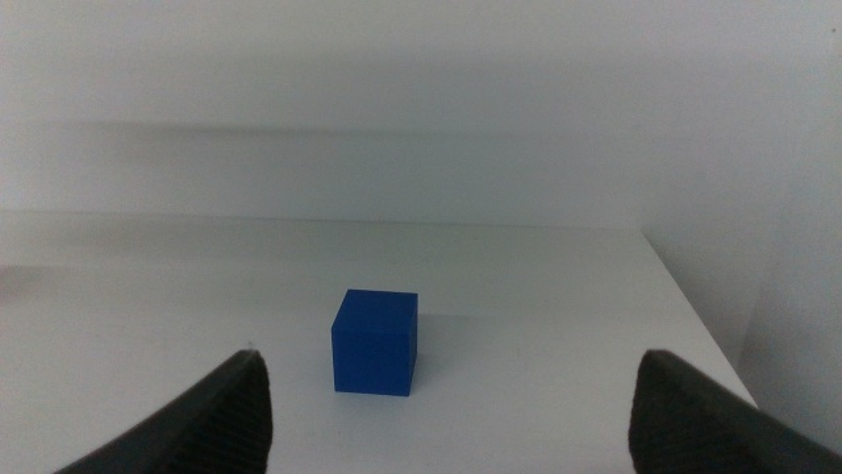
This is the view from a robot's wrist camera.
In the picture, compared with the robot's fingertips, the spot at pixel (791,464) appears lower.
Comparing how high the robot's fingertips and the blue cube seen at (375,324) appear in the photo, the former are lower.
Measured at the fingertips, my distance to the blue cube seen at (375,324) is 10 inches.
